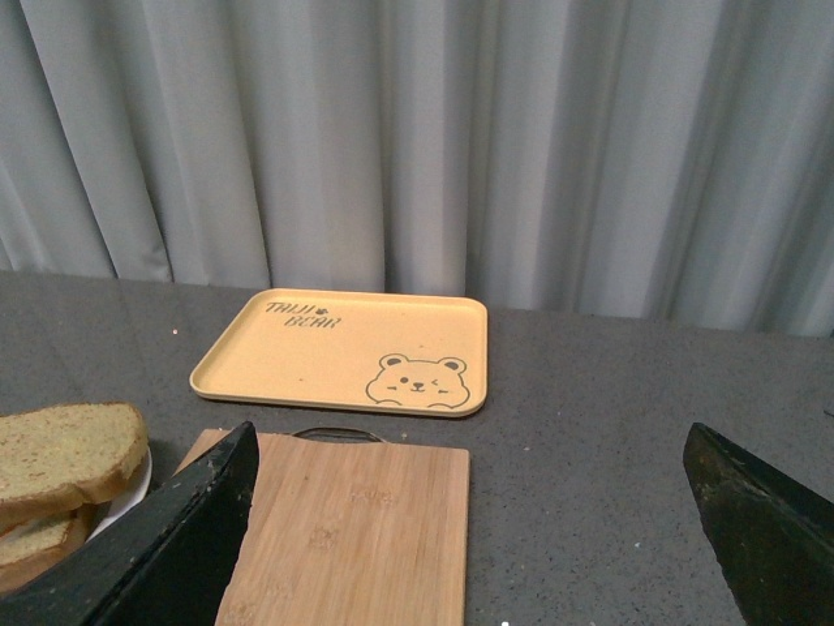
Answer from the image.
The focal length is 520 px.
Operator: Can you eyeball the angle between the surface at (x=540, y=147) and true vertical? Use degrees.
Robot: approx. 0°
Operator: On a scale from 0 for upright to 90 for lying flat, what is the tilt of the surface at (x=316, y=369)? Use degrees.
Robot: approx. 90°
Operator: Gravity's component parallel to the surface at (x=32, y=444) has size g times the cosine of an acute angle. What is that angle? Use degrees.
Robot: approx. 86°
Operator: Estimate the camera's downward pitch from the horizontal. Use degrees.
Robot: approx. 29°
